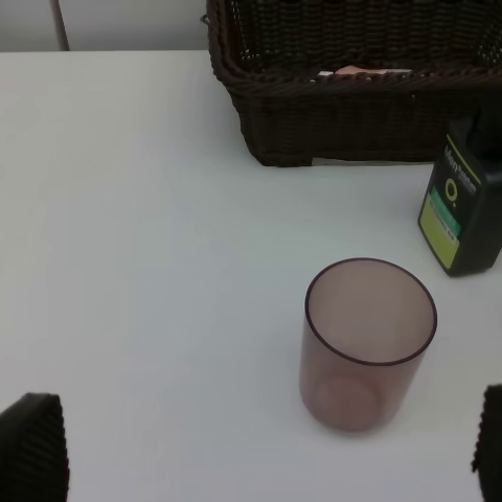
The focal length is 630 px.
For the fingertips to be even with the bottle at (482,178), the arm must advance 10.8 in.
Moving straight along its axis, the tool tip reaches the level of the cup at (370,314) after 9.1 in.
For alignment with the bottle at (482,178), the direction of travel is right.
The off-center distance of the cup at (370,314) from the gripper centerline is 2.6 in right.
